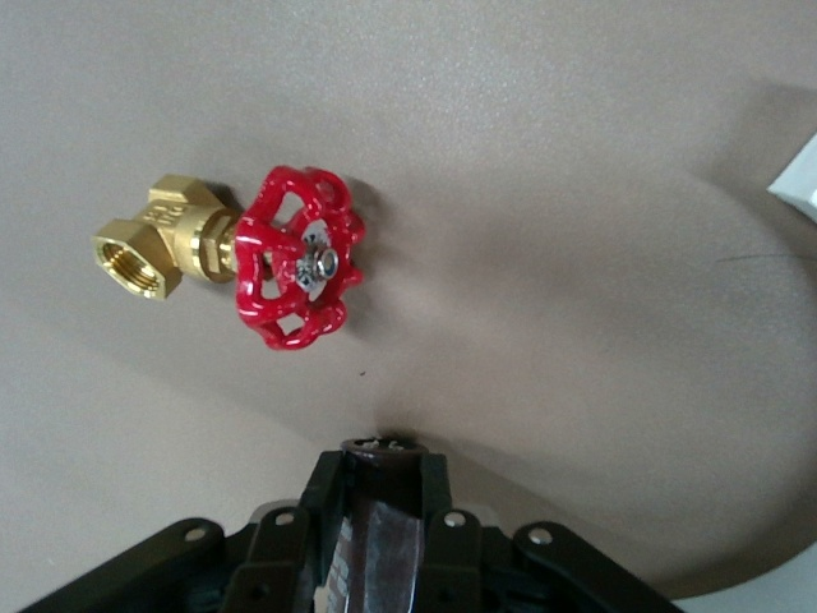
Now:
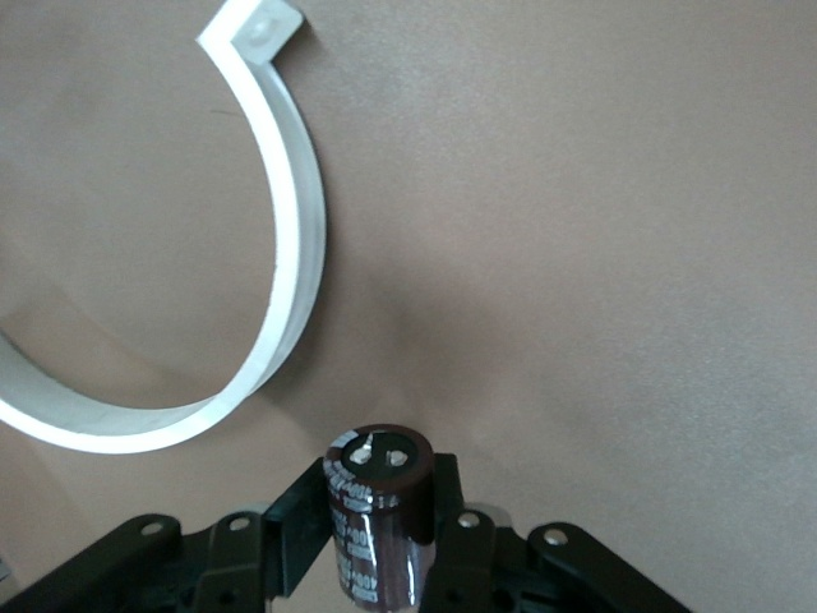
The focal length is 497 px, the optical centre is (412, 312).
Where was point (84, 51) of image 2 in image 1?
[538, 241]
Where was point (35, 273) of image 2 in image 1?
[505, 485]
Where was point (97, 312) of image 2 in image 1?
[590, 510]
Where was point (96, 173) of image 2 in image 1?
[570, 366]
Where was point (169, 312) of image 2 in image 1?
[689, 493]
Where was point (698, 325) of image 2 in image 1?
out of view
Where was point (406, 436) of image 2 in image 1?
moved
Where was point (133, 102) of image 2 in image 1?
[610, 279]
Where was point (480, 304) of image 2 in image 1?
out of view
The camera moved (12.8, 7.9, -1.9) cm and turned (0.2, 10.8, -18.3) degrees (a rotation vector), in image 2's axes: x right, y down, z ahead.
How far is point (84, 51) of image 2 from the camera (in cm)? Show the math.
Same point in image 1: (538, 241)
Lens distortion: small
Without the rotation = (538, 241) rotated by (-0.2, -10.8, 18.3) degrees = (458, 272)
Parallax in x = 458 − 84 = 374 px
Pixels from centre = 458 − 412 = 46 px
Depth = (focal length × move right − pixels from centre × move ahead) ÷ parallax = (497 × 12.8 − 46 × (-1.9)) ÷ 374 = (6361.6 − (-87.4)) ÷ 374 = 6449 ÷ 374 = 17.2 cm
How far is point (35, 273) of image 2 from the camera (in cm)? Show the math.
Same point in image 1: (505, 485)
Lens distortion: small
Without the rotation = (505, 485) rotated by (-0.2, -10.8, 18.3) degrees = (353, 491)
Parallax in x = 353 − 35 = 318 px
Pixels from centre = 353 − 412 = -59 px
Depth = (focal length × move right − pixels from centre × move ahead) ÷ parallax = (497 × 12.8 − (-59) × (-1.9)) ÷ 318 = (6361.6 − 112.1) ÷ 318 = 6249.5 ÷ 318 = 19.7 cm
